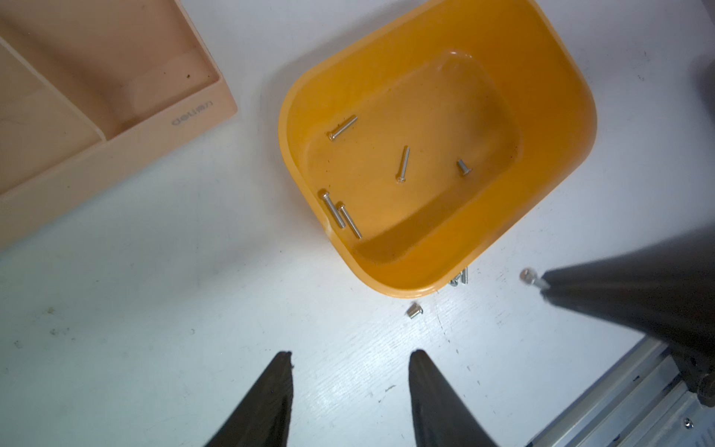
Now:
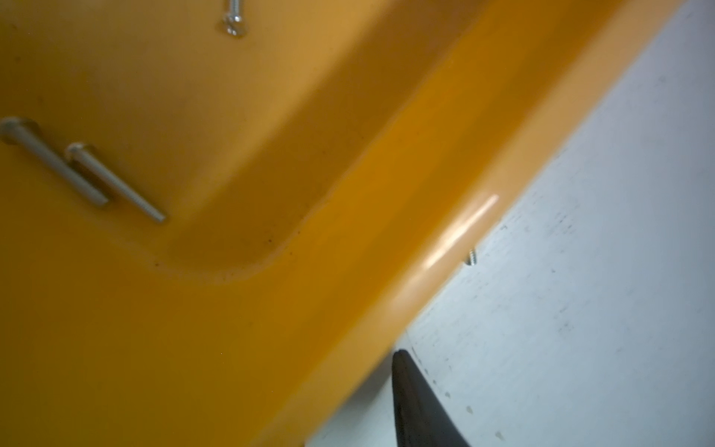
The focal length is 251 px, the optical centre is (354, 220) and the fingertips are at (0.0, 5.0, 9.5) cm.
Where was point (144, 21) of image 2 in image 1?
[370, 170]
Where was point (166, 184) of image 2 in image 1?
[364, 225]
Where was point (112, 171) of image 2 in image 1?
[348, 216]
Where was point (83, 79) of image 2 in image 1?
[347, 183]
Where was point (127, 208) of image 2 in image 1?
[349, 230]
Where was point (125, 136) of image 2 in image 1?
[355, 205]
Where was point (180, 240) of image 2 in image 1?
[363, 247]
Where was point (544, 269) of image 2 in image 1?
[493, 294]
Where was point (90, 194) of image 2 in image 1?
[341, 222]
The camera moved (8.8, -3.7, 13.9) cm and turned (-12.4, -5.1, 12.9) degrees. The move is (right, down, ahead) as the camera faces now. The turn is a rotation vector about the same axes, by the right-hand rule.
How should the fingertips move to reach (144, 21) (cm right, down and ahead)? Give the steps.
In image 1: (370, 170)
Lens distortion: small
With the camera's turn undone = (370, 170) rotated by (12.4, 5.1, -12.9) degrees = (375, 105)
Parallax in x = 375 - 144 = 231 px
Pixels from centre = 375 - 354 = 21 px
Depth = (focal length * move right - pixels from centre * move ahead) / parallax = (251 * 8.8 - 21 * 13.9) / 231 = (2208.8 - 291.9) / 231 = 1916.9 / 231 = 8.3 cm
Right of the camera ≈ -7.0 cm
Down from the camera ≈ -6.2 cm
Offset = (right, down, depth) - fingertips = (-7.0, -6.2, 8.3) - (0.0, 5.0, 9.5) = (-7.0, -11.2, -1.2) cm
If I closed now, would that point be between the fingertips? no
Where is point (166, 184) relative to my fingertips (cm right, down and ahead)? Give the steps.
In image 1: (364, 225)
Lens distortion: small
With the camera's turn undone = (364, 225) rotated by (12.4, 5.1, -12.9) degrees = (382, 165)
Parallax in x = 382 - 166 = 216 px
Pixels from centre = 382 - 354 = 28 px
Depth = (focal length * move right - pixels from centre * move ahead) / parallax = (251 * 8.8 - 28 * 13.9) / 216 = (2208.8 - 389.2) / 216 = 1819.6 / 216 = 8.4 cm
Right of the camera = (x - centre x) * depth / focal length = (166 - 354) * 8.4 / 251 = -6.3 cm
Down from the camera = (y - centre y) * depth / focal length = (184 - 220) * 8.4 / 251 = -1.2 cm
Offset = (right, down, depth) - fingertips = (-6.3, -1.2, 8.4) - (0.0, 5.0, 9.5) = (-6.3, -6.2, -1.1) cm
If I closed now, would that point be between the fingertips? no
